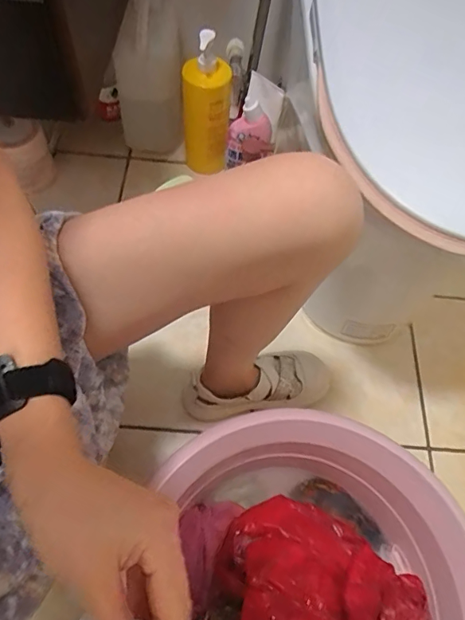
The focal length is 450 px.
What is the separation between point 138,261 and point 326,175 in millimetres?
172

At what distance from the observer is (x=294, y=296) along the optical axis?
1.457 feet

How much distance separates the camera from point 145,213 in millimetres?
394

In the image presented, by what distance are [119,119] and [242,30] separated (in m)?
0.33

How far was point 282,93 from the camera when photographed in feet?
2.81

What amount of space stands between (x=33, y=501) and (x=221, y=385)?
44.2cm

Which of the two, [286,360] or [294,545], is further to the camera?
[286,360]

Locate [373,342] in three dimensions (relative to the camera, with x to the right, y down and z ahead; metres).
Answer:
(0.264, 0.061, 0.849)

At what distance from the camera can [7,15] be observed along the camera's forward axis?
0.57 meters

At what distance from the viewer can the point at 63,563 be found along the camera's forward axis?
0.806 ft

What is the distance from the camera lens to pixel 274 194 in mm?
356

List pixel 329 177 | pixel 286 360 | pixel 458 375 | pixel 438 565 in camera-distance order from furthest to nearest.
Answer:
pixel 458 375, pixel 286 360, pixel 438 565, pixel 329 177

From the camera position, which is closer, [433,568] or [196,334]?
[433,568]

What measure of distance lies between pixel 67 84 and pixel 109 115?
42.0 centimetres

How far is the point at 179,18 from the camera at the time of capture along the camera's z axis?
90.7 cm

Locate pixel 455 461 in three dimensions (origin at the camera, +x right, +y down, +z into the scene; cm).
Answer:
(38.6, 26.2, 78.3)

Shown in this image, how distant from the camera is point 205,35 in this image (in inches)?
32.10

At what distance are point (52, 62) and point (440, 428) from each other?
848 mm

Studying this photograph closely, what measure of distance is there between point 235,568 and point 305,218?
462 mm

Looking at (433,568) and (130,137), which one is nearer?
(433,568)

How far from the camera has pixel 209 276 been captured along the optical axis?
0.39m

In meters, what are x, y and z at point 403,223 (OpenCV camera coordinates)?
(0.174, -0.088, 0.461)

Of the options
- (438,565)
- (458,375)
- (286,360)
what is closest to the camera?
(438,565)
